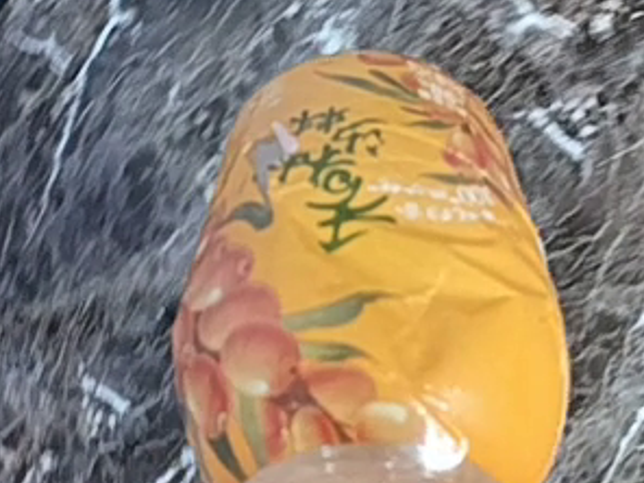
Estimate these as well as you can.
What depth would a depth sensor at the camera report for pixel column 48, row 386? Answer in a sentence.
Pixel column 48, row 386 sits about 47.7 centimetres away.
what depth is pixel column 388, row 431 at
Answer in a sentence.
It's 9.0 centimetres away.
Depth estimate for pixel column 538, row 318, please. Tell me briefly.
Maybe 10.4 centimetres.
Length of the straight line joining pixel column 48, row 386 and pixel column 251, row 122? Tell me briefly.
About 40.2 centimetres.
